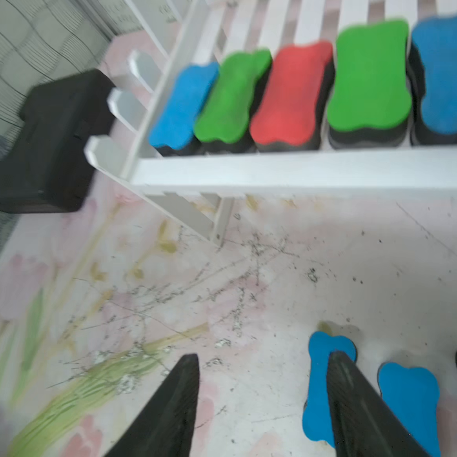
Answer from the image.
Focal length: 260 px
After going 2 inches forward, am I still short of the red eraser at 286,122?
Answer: Yes.
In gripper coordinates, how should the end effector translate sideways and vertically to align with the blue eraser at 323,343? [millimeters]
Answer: Go 51 millimeters right and 99 millimeters down.
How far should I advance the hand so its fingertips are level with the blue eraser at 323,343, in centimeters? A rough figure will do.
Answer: Still 9 centimeters.
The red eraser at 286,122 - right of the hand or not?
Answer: Yes.
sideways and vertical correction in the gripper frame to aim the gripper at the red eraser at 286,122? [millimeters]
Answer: The gripper should go 13 millimeters right and 66 millimeters up.
